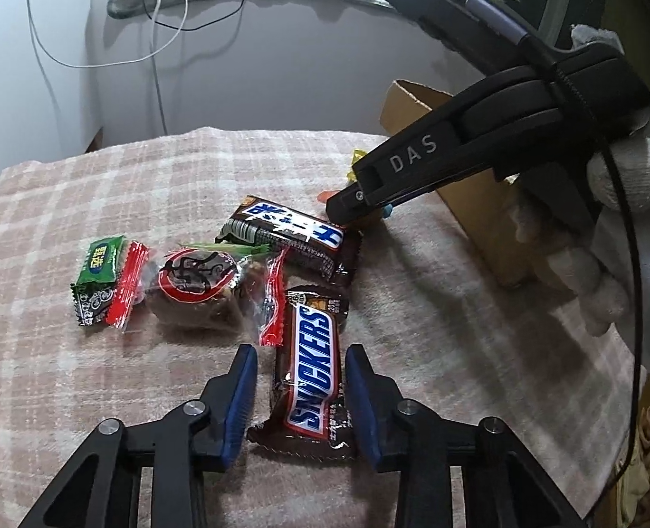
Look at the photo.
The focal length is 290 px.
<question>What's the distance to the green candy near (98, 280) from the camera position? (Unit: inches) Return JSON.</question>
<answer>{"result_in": 4}</answer>
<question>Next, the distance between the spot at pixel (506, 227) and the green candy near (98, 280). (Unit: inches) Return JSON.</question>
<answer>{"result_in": 10}</answer>
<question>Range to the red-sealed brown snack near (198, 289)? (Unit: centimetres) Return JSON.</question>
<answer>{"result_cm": 10}</answer>
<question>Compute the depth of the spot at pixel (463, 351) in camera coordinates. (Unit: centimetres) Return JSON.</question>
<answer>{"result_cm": 15}</answer>
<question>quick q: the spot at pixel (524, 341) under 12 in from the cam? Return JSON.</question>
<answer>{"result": true}</answer>
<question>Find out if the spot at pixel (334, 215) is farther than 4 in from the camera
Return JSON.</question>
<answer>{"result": true}</answer>
